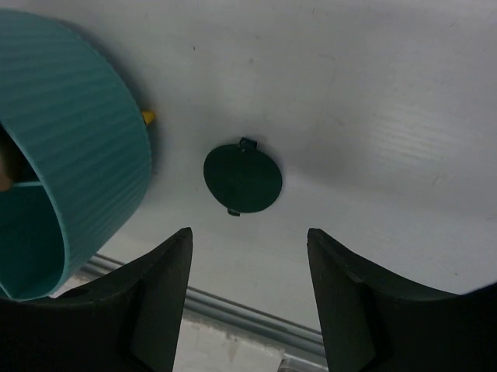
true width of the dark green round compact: 5 cm
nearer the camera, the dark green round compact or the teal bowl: The teal bowl
